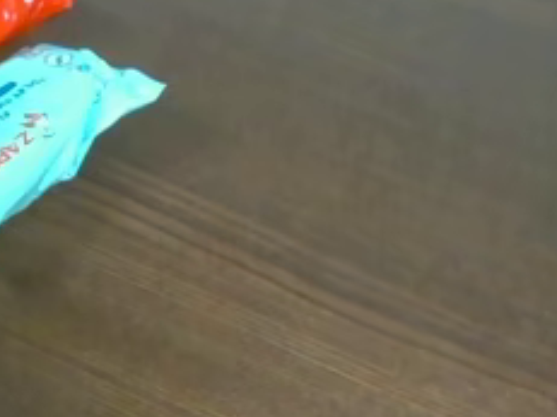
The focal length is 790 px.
What's the distance from my viewpoint to point column 160, row 112?
a: 229.3 centimetres
b: 127.9 centimetres
c: 39.8 centimetres
d: 71.3 centimetres
=> c
Could you estimate how much farther point column 305, row 198 is from the camera than point column 309, row 379?
a: 4.2 centimetres
b: 9.7 centimetres
c: 6.4 centimetres
=> c
Between point column 230, row 145 and point column 305, row 198, what's the distance?
a: 4.6 centimetres
b: 9.2 centimetres
c: 2.3 centimetres
d: 18.3 centimetres
=> a
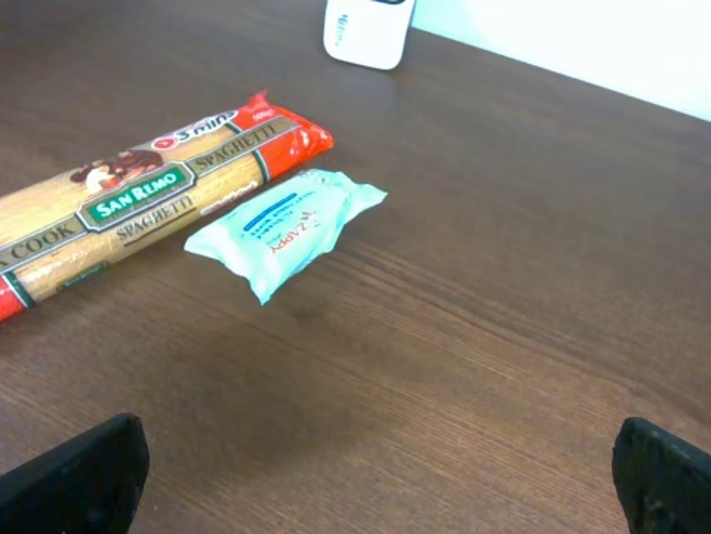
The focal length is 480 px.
What's the distance from my viewpoint to point column 645, row 445?
a: 4.6 centimetres
b: 2.5 centimetres
c: 1.4 centimetres
d: 8.3 centimetres
=> d
Between point column 131, row 298 and point column 482, row 404, what's the distance?
a: 14.8 centimetres
b: 61.8 centimetres
c: 38.3 centimetres
d: 23.8 centimetres
=> d
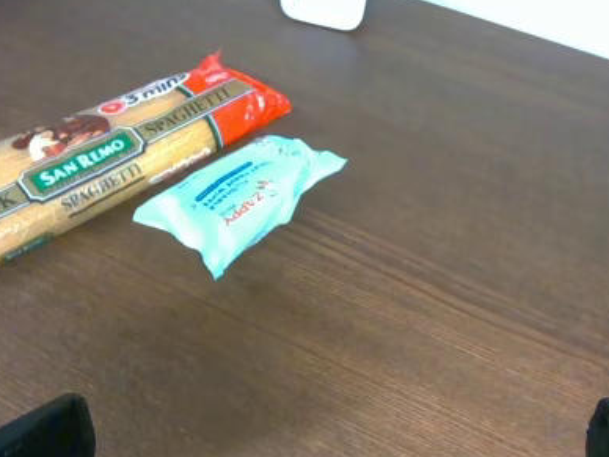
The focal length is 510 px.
What's the distance from my viewpoint to point column 93, row 46?
a: 15.7 centimetres
b: 49.5 centimetres
c: 27.9 centimetres
d: 8.9 centimetres
=> b
Between point column 390, row 30 and point column 300, row 451, what's the distance?
a: 75.8 centimetres
b: 28.4 centimetres
c: 46.4 centimetres
d: 17.4 centimetres
=> c
